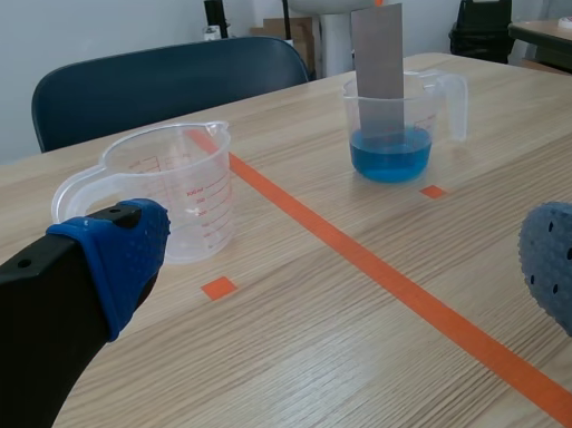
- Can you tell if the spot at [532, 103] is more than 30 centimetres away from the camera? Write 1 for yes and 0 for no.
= 1
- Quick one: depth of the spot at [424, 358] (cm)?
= 24.4
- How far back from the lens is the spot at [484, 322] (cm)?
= 26.2
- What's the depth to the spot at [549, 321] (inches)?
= 10.1
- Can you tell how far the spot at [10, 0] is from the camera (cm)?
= 159.7
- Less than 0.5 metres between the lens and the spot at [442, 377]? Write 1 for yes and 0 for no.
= 1
